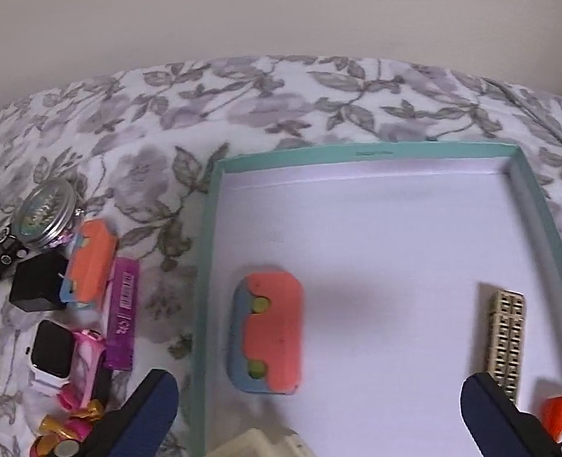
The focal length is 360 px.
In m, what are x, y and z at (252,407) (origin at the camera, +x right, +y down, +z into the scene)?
(-0.018, 0.102, 0.190)

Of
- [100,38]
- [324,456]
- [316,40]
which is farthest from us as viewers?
[100,38]

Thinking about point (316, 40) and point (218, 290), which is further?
point (316, 40)

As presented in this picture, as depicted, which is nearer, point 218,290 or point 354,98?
point 218,290

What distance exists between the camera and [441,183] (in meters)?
0.252

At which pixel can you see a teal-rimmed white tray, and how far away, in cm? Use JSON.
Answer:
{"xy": [556, 243], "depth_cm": 18.9}

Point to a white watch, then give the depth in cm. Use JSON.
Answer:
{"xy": [51, 360], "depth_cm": 19.2}

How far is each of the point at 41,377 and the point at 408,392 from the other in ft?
0.751

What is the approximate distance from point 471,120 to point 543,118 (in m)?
0.085

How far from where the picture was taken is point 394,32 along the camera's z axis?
33.1 centimetres

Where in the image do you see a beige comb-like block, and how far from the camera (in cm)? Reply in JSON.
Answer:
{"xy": [506, 339], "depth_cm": 17.0}

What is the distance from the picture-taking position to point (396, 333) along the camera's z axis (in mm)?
200

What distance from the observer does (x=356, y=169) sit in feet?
0.854

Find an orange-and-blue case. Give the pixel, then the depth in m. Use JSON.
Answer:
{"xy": [269, 331], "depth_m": 0.192}

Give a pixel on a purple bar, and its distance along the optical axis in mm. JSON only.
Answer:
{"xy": [123, 314], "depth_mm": 226}

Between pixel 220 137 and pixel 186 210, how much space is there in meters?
0.074

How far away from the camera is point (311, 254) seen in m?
0.237

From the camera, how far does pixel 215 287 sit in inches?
8.98

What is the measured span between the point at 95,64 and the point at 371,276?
477 millimetres

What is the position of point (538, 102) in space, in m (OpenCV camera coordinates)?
(0.264, -0.143, 0.296)

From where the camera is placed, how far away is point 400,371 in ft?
0.614

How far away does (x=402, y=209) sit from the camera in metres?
0.245
